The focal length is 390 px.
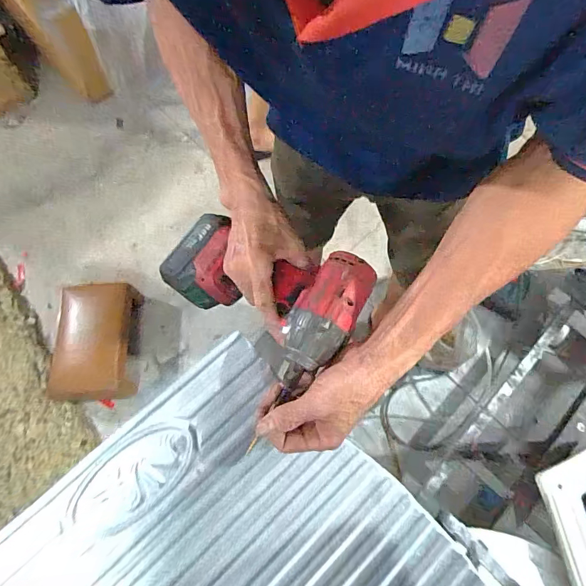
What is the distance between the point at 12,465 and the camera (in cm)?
123.4

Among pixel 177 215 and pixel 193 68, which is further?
pixel 177 215

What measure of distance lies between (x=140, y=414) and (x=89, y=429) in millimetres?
1082

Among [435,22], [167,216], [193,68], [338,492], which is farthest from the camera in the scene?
[167,216]

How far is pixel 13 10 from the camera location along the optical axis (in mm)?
1427

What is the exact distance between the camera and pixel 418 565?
1.412 ft

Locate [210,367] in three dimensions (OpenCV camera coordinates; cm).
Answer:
(-8.5, 7.7, 41.2)

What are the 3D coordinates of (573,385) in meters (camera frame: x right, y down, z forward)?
(0.909, 0.296, 1.202)

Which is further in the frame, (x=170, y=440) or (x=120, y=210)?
(x=120, y=210)

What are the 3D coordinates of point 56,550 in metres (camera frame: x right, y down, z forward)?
(-0.220, 0.240, 0.387)

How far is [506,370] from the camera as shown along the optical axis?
45.90 inches

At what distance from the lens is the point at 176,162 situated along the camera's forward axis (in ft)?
5.370

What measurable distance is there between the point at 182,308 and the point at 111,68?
3.241 feet

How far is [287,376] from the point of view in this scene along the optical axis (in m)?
0.374

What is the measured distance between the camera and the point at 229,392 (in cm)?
42.1

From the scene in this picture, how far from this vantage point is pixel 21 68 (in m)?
1.792

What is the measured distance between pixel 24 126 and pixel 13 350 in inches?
42.20

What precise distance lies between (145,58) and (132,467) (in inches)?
68.05

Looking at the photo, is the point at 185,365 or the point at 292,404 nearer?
the point at 292,404

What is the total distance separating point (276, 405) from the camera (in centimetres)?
36.8

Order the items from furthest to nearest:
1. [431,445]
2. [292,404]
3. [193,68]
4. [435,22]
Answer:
[431,445] → [193,68] → [292,404] → [435,22]

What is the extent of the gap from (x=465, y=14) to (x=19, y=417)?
1549 millimetres

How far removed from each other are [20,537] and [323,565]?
0.292m
